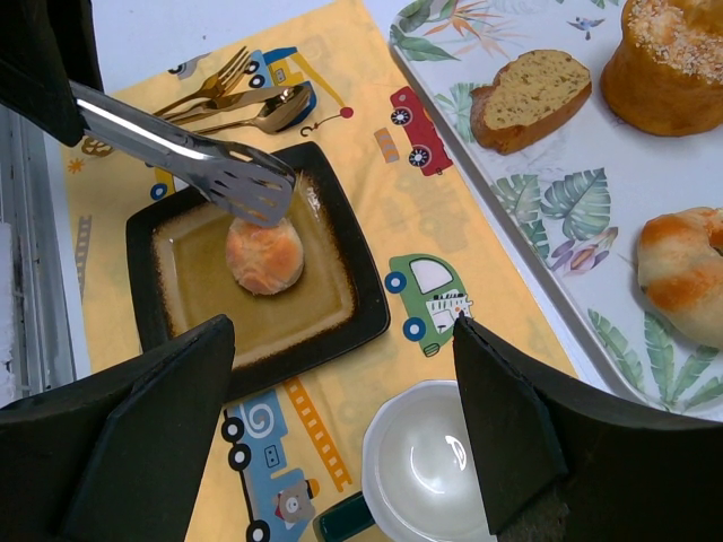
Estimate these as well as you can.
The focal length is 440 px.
From where the picture was taken, the plate at x=364, y=320 is about 338 mm away.
From where the picture was taken, the roll at x=262, y=254 is about 348 mm away.
From where the picture was taken, the mug at x=435, y=468 is about 230 mm away.
From where the picture was taken, point x=639, y=41 is about 327 mm away.
